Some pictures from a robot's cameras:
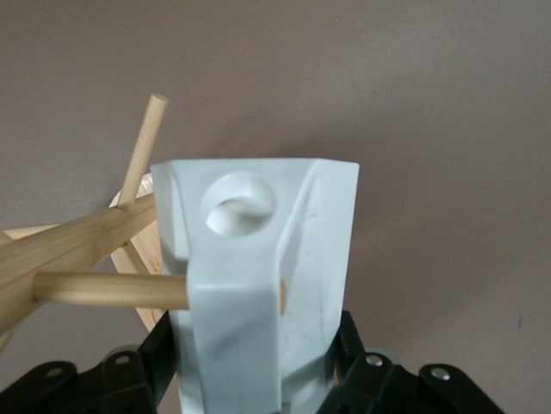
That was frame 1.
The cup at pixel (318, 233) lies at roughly 4 inches from the camera.
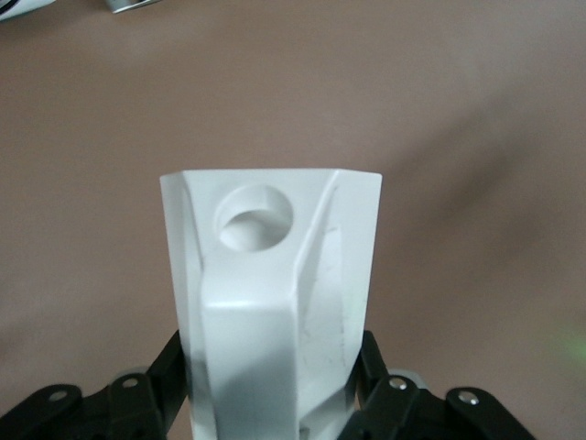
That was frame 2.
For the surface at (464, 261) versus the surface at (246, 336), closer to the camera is the surface at (246, 336).
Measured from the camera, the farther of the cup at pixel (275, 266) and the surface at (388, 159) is the surface at (388, 159).
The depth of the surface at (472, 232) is 24 inches.
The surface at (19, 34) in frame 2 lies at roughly 18 inches from the camera.
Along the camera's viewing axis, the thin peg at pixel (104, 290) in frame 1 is 4 inches out.
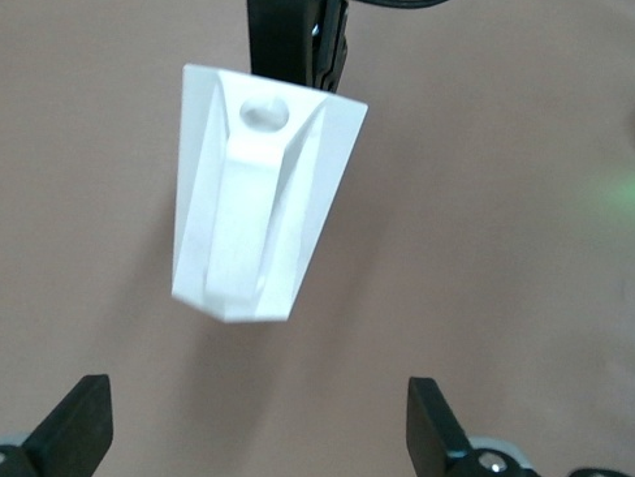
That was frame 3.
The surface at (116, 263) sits 20 inches from the camera.
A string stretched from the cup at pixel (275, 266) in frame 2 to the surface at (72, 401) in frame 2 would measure 3 inches.
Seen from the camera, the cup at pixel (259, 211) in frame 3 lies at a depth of 10 inches.
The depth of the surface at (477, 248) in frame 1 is 17 inches.
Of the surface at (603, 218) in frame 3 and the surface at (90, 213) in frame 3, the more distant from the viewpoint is the surface at (603, 218) in frame 3.
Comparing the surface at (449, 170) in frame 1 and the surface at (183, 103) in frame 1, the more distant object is the surface at (449, 170) in frame 1.
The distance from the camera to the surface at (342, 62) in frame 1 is 15 inches.
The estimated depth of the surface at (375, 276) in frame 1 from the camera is 16 inches.
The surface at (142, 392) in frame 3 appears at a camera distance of 20 inches.
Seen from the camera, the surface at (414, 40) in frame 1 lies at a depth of 15 inches.
